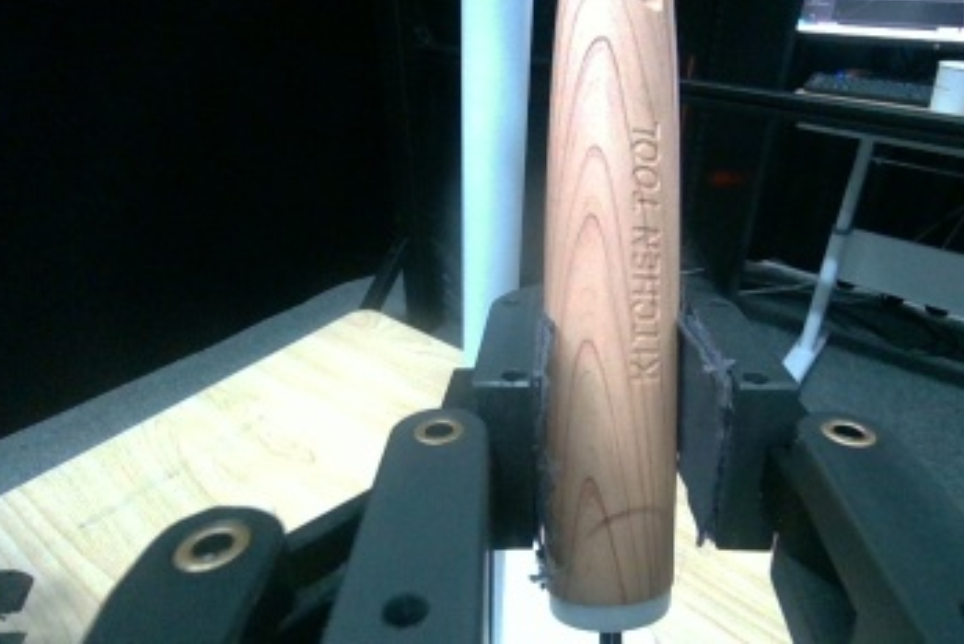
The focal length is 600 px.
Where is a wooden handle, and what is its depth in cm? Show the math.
Position in the image: (611, 194)
Opposite edges: (548, 305), (678, 305)
Apparent size = 678 - 548 = 130 px
Real size ≈ 2.0 cm
Depth = focal length * real size / apparent size = 600 * 2.0 / 130 = 9.2 cm
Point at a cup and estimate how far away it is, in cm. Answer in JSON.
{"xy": [957, 73], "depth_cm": 100.4}
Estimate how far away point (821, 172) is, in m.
1.922
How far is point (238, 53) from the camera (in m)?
1.273
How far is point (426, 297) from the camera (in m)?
1.710
